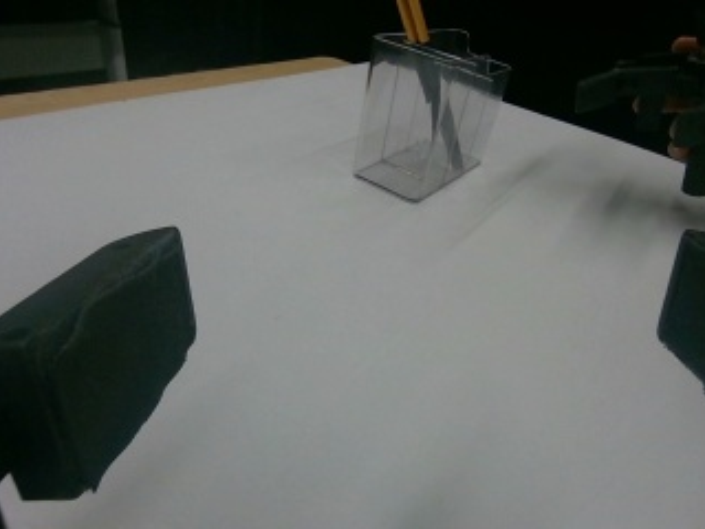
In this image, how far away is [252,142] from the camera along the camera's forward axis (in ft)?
1.32

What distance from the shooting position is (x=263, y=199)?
0.33 metres

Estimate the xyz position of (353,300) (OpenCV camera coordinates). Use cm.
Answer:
(0.1, 1.9, 25.2)

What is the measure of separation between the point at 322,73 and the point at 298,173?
0.30 m

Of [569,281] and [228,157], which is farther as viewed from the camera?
[228,157]

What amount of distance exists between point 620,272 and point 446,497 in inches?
8.85

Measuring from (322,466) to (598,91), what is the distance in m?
0.36

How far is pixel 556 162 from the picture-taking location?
0.47 meters

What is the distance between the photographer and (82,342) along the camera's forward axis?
63 millimetres

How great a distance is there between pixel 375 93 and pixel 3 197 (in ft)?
0.76

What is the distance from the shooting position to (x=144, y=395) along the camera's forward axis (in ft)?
0.25

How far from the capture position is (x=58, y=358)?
59mm

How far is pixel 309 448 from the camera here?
179mm

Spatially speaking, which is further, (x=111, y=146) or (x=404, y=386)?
(x=111, y=146)

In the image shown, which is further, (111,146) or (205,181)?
(111,146)

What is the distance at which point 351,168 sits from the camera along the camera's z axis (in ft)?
1.27

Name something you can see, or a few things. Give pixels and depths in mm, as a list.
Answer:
- holder (430, 111): 323 mm

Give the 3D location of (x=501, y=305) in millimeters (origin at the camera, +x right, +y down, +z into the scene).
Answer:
(85, 23, 266)
